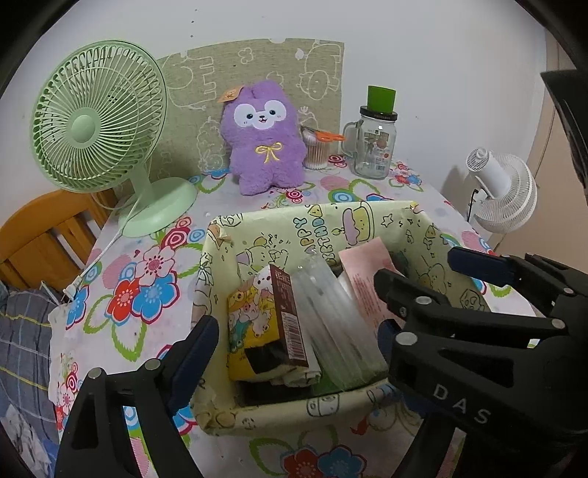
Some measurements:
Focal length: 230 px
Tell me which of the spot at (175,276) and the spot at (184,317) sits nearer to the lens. The spot at (184,317)
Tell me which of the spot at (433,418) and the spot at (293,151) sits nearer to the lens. The spot at (433,418)
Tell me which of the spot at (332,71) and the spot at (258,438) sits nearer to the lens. The spot at (258,438)
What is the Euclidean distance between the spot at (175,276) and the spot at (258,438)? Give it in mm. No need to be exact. 213 mm
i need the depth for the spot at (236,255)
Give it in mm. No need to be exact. 204 mm
